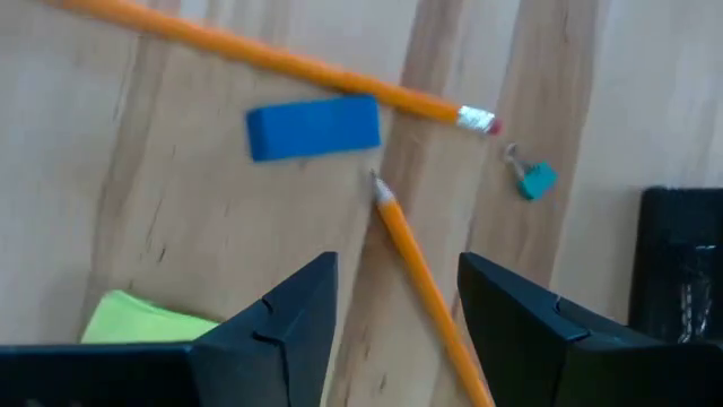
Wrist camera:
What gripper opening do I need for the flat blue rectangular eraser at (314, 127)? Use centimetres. 2.0 cm
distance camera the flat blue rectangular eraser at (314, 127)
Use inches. 5.4 in
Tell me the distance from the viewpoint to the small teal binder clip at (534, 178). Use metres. 0.159 m
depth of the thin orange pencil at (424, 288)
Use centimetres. 15.0 cm
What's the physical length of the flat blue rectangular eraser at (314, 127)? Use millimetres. 50 mm
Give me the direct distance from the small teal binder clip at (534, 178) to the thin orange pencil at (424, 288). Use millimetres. 68 mm
